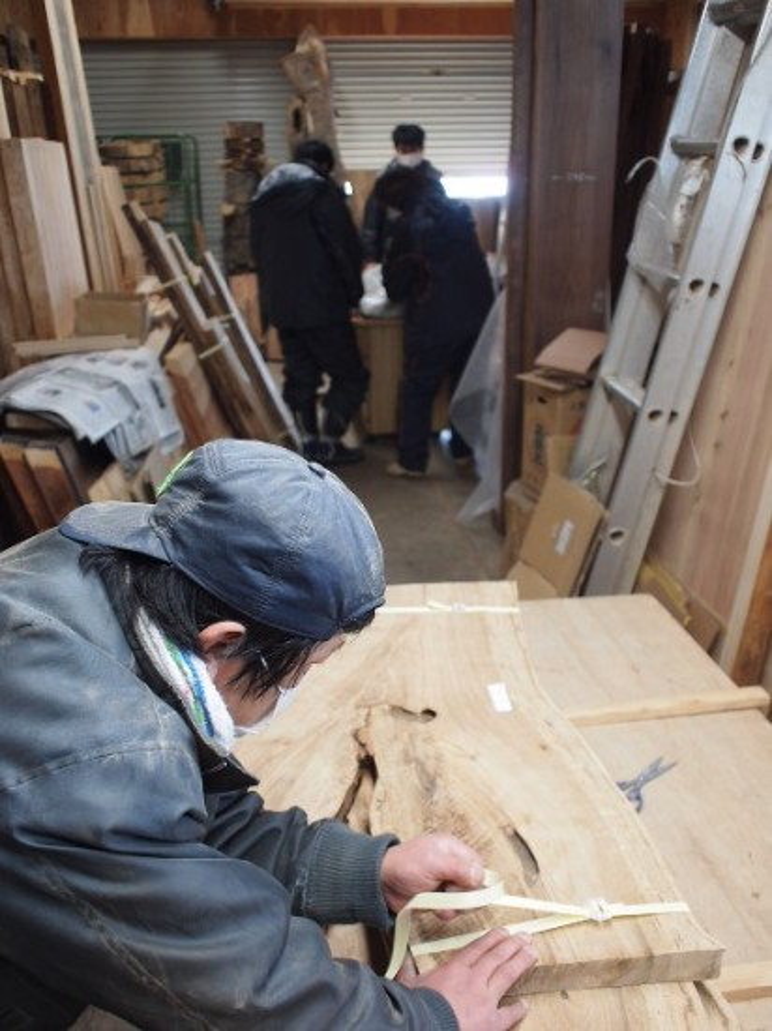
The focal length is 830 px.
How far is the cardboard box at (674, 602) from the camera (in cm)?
257.9
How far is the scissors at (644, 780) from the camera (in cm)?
163.7
